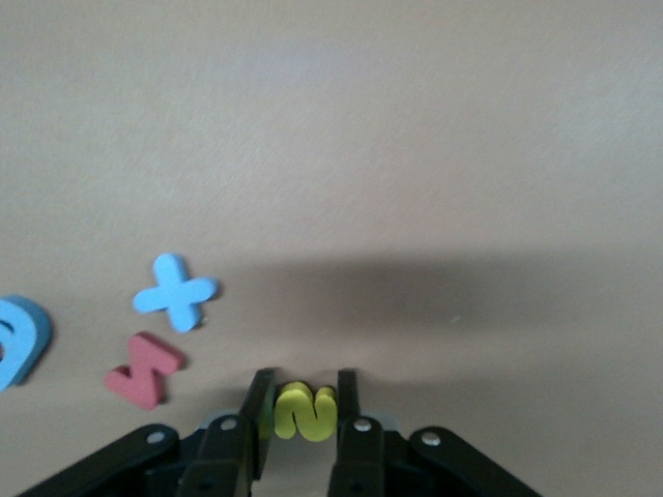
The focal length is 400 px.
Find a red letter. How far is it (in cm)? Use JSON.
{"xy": [143, 369], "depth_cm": 15.4}
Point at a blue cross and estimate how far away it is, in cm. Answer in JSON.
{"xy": [176, 292], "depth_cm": 15.2}
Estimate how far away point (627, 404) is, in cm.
16.3
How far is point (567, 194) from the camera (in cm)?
15.8
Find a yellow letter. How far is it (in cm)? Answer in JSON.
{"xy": [304, 412], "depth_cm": 15.0}
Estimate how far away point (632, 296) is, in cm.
16.1
